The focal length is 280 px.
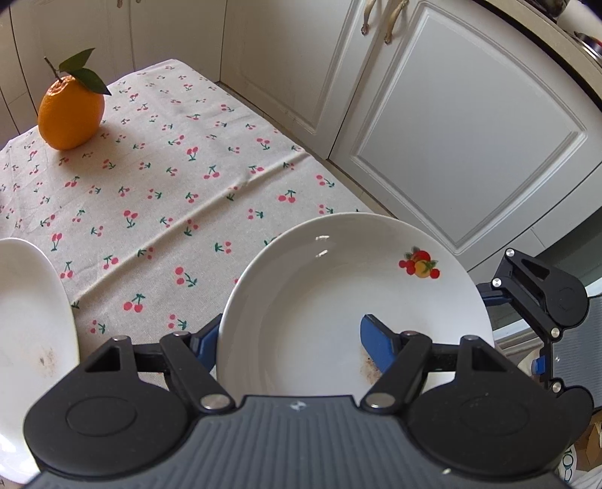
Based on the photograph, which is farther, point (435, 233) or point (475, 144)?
point (435, 233)

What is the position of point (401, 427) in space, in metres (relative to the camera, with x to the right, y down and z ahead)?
(0.023, 0.039, 0.051)

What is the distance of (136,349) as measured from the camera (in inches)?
3.39

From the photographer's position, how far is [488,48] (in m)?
0.361

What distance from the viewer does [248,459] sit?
0.138 ft

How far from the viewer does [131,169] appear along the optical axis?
0.225 meters

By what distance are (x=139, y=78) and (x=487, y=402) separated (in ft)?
1.517

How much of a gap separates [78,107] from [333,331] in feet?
1.002

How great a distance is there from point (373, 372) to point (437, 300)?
67 millimetres

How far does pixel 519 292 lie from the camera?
0.513 feet

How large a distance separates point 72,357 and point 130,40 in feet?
3.268

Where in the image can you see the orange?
(70, 112)

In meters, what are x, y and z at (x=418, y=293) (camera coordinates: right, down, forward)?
(0.083, 0.028, 0.180)

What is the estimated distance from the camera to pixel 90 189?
205mm

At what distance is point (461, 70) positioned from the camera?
1.448 ft

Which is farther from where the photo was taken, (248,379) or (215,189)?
(215,189)

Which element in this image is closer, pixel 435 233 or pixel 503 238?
pixel 503 238

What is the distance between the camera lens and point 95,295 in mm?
165
